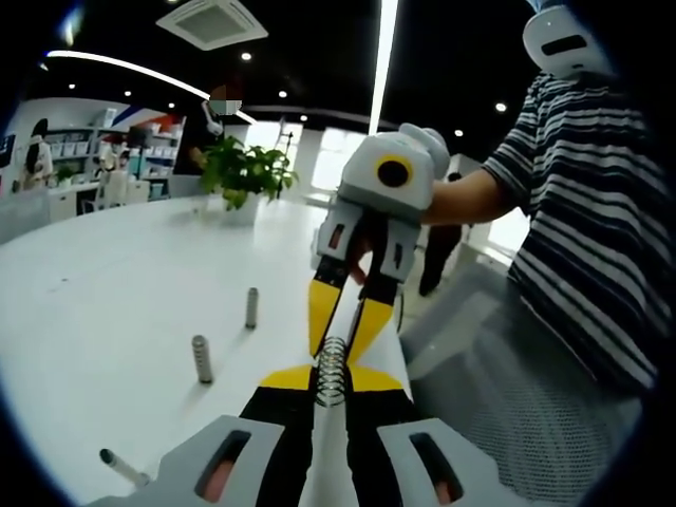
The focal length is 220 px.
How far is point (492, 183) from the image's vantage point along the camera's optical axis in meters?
0.272

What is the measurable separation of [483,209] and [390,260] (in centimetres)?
23.1

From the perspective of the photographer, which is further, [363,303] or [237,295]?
[237,295]

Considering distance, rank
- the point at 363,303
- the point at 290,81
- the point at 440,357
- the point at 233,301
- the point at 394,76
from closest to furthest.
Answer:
the point at 363,303
the point at 440,357
the point at 233,301
the point at 394,76
the point at 290,81

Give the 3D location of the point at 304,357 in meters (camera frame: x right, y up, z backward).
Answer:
(-0.035, -0.114, -0.250)

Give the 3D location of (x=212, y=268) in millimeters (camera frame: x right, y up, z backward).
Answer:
(-244, -13, -404)

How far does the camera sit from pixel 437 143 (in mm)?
153

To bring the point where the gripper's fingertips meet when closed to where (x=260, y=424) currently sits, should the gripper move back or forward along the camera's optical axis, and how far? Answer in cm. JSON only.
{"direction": "back", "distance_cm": 6.2}

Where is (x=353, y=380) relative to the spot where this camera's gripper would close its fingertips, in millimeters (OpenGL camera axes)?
(5, 7, 28)

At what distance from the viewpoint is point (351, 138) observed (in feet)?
14.901

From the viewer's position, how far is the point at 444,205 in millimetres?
269

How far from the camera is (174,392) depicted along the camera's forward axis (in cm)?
14.4

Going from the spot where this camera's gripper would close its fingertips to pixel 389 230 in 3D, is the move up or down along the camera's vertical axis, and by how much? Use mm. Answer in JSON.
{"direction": "up", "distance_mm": 85}

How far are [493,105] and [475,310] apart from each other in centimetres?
366.9

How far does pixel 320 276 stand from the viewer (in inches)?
5.94

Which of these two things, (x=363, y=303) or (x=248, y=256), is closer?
(x=363, y=303)

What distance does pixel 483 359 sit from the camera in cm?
20.3

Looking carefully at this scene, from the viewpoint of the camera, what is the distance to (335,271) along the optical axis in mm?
155

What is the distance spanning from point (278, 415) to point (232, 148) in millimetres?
837

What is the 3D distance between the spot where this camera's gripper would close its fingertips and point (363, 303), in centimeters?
4.7

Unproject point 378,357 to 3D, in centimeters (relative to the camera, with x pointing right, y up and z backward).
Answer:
(6.0, -12.8, -27.8)

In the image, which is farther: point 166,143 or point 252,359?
point 166,143

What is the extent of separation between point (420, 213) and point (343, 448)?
0.706ft

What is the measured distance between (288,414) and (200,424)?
144 mm

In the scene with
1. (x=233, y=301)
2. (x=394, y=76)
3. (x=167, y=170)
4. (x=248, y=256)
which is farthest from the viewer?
(x=167, y=170)

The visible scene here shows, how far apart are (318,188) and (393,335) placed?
486.4cm

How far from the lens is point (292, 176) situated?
34.54 inches
